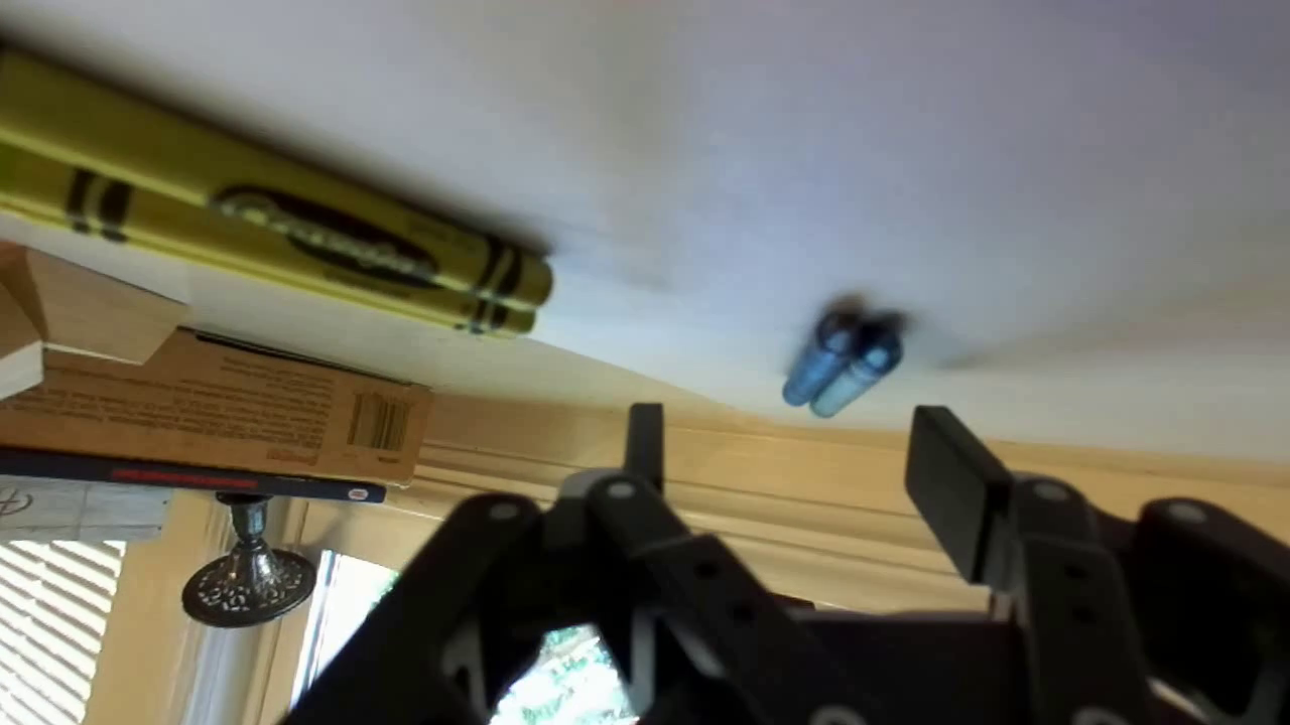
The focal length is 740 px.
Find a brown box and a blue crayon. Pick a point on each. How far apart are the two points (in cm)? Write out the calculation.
Brown box: pixel (222, 406), depth ≈ 30.8 cm
Blue crayon: pixel (826, 353), depth ≈ 13.3 cm
Gap in the image plane ≈ 21.1 cm
Depth gap = 30.8 − 13.3 = 17.5 cm
Distance = √(gap in the image plane² + depth gap²) = √(21.1² + 17.5²) = 27.4 cm
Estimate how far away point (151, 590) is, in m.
0.62
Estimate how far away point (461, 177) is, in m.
0.09
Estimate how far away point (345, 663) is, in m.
0.08
